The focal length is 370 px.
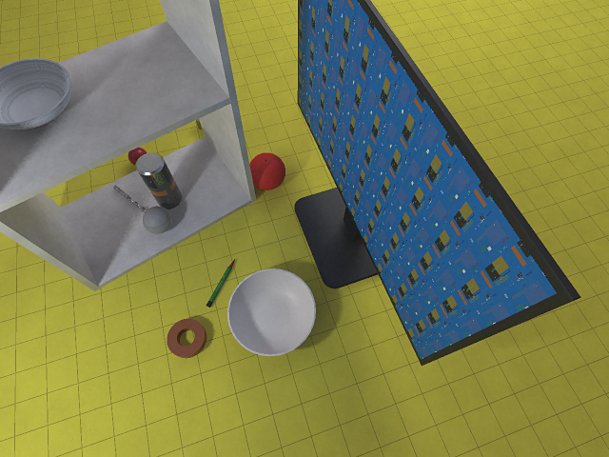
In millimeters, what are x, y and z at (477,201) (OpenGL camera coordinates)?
(156, 24, -337)

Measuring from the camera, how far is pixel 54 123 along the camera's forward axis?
0.53 meters

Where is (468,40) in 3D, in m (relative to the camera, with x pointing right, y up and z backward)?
(0.482, 0.552, -1.098)

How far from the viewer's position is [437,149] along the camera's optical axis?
1.223ft

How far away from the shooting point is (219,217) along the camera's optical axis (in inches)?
31.64

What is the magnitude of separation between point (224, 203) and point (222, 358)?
324 millimetres

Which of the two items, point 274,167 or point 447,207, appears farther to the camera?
point 274,167

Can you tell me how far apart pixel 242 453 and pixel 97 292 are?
1.340ft

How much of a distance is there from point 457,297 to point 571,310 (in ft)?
1.57

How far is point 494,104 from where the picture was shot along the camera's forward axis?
984 millimetres

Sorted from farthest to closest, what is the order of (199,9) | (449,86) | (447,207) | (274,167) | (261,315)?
(449,86), (274,167), (261,315), (199,9), (447,207)

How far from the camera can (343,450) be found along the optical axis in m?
0.62

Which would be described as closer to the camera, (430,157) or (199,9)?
(430,157)

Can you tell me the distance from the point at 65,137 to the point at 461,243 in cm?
53.3

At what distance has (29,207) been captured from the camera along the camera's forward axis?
2.059 ft

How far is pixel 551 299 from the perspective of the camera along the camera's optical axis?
287 mm

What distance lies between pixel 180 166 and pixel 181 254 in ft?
0.72

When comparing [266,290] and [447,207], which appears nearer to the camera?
[447,207]

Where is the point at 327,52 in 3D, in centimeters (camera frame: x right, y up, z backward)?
(3.6, 27.0, -57.5)

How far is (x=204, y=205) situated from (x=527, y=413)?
732mm

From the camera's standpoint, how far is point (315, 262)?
76.7 centimetres

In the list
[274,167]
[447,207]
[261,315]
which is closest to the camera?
[447,207]

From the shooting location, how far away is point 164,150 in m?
0.90
